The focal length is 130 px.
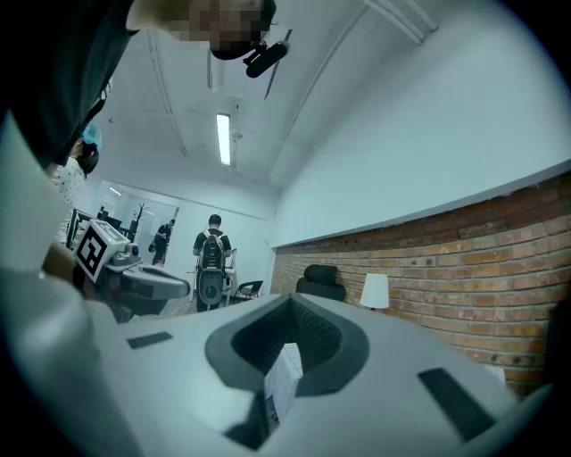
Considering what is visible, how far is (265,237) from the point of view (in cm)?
343.2

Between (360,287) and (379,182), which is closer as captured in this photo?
(379,182)

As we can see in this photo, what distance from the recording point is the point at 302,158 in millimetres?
2499

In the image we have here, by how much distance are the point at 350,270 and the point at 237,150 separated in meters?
3.078

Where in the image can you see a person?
(211, 250)

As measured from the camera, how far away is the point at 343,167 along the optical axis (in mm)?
1170

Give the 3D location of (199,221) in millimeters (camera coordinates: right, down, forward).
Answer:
(-2222, -74, 2912)

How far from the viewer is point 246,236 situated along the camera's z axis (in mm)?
3269

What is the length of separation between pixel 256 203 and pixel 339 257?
287.5 centimetres

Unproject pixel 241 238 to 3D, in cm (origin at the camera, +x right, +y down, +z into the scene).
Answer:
(-121.6, 34.9, 321.4)

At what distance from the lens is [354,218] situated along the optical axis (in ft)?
3.023

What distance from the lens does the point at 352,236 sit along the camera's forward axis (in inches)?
42.34

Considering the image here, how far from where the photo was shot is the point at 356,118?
1.070 metres

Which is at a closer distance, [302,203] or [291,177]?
[302,203]

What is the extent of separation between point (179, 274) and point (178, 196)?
1.907 m

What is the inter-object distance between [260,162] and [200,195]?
1769mm

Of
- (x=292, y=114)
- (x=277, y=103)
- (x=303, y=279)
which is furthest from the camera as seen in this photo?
(x=292, y=114)

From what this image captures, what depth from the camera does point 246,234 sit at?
3284 mm
